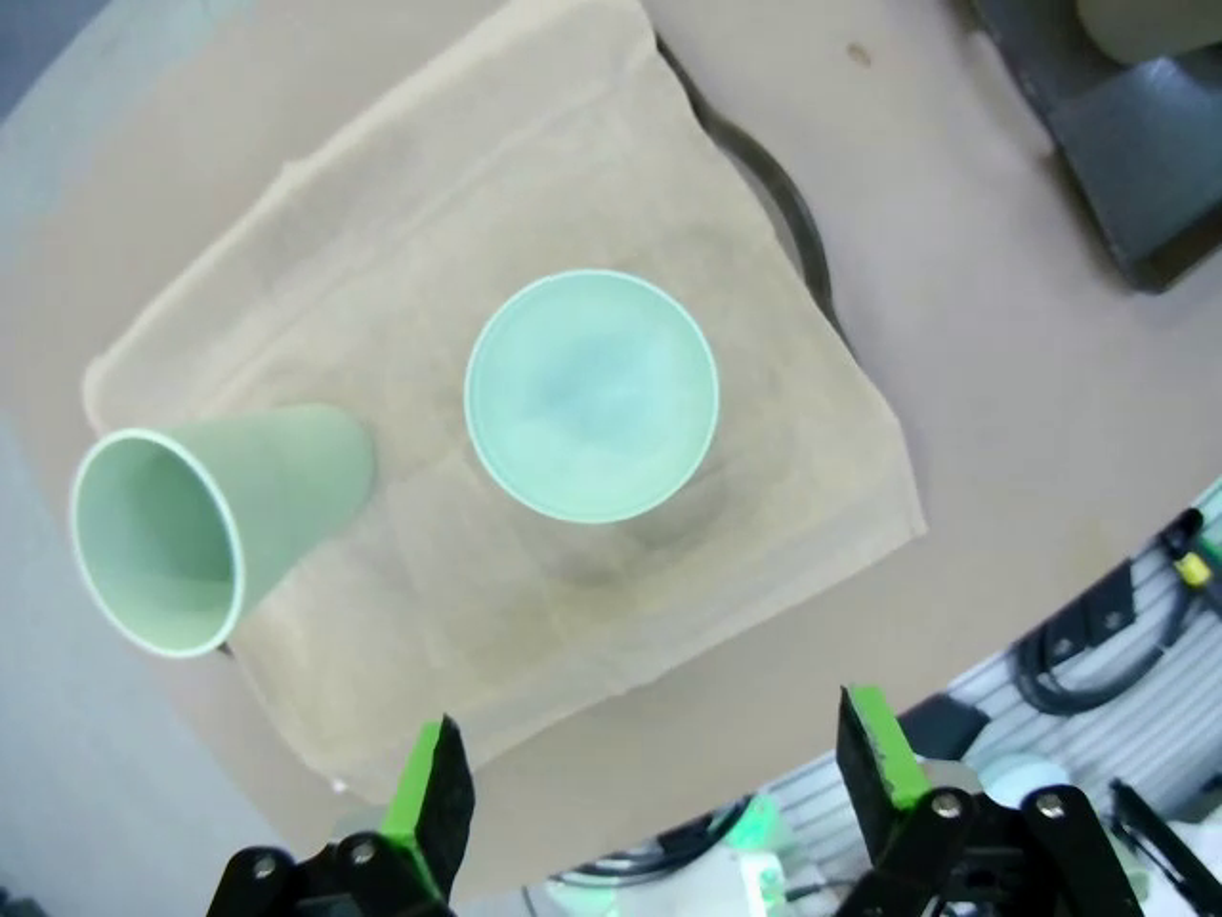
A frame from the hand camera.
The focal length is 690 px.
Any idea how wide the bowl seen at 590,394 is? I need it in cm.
around 11.4 cm

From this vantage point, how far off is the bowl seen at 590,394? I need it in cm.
around 33.8 cm

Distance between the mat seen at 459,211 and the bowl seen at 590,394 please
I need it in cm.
around 11.9 cm

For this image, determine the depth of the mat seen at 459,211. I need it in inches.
around 13.2 in

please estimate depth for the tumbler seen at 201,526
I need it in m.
around 0.297 m

